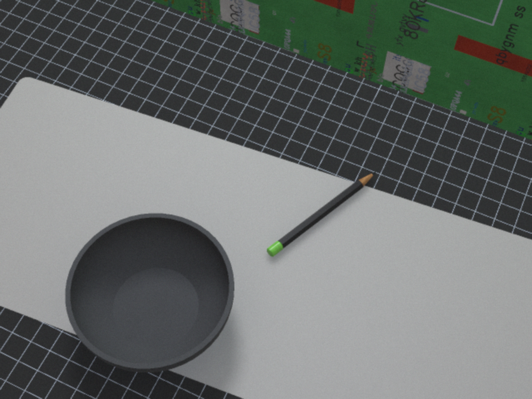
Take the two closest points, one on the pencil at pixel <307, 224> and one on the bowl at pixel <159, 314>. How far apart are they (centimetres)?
5.3
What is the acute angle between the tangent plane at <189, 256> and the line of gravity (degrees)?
48
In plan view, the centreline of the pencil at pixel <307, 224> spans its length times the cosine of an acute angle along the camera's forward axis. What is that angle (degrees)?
49
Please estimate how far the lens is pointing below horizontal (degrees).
60
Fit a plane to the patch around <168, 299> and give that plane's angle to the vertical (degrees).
90
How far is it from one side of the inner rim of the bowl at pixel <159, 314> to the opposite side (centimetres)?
13.9
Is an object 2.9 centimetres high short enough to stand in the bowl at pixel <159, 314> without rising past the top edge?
yes
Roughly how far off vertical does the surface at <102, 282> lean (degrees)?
50
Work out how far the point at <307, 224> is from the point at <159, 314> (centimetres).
16.7
